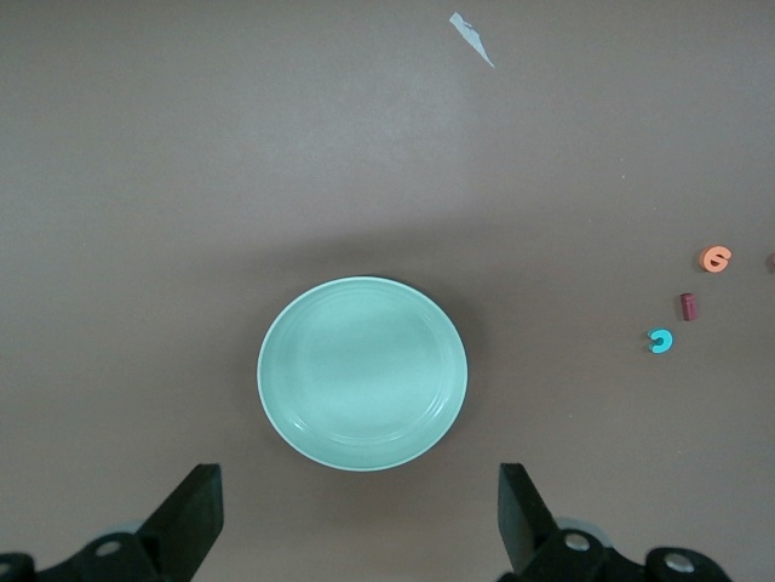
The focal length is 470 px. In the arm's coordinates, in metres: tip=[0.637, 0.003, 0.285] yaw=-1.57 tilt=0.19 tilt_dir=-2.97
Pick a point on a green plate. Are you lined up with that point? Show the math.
Green plate: pixel (362, 374)
Where the gripper would land: (369, 284)
Error right in the picture ≈ -0.010 m
Error up in the picture ≈ -0.093 m
Picture right, in the arm's axes = (cos(yaw), sin(yaw)) = (cos(-1.57), sin(-1.57)) = (0.001, -1.000)
Picture up, in the arm's axes = (-sin(yaw), cos(yaw)) = (1.000, 0.001)
Move = error right · picture right + error up · picture up = -0.010 · (0.001, -1.000) + (-0.093) · (1.000, 0.001) = (-0.093, 0.010) m
New position = tip + move = (0.637, 0.003) + (-0.093, 0.010) = (0.544, 0.013) m
Distance to move = √((-0.093)² + 0.010²) = 0.094 m
Lined up (within 0.02 m)? 0.094 ≥ 0.02, so no
